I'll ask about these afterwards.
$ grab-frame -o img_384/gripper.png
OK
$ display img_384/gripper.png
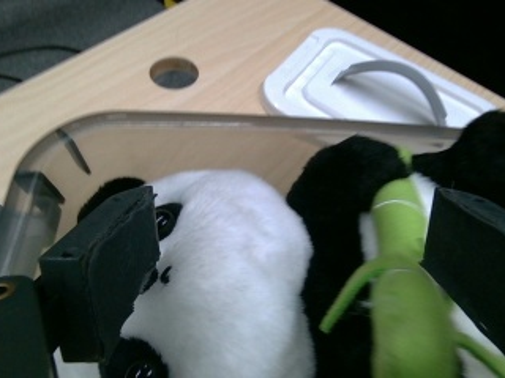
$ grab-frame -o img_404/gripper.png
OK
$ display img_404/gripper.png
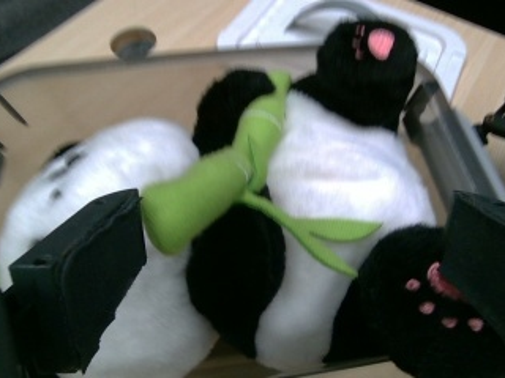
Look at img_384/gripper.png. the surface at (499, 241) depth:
6.7 cm
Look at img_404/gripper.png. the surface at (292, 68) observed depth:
18.9 cm
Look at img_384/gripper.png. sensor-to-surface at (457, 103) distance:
38.1 cm
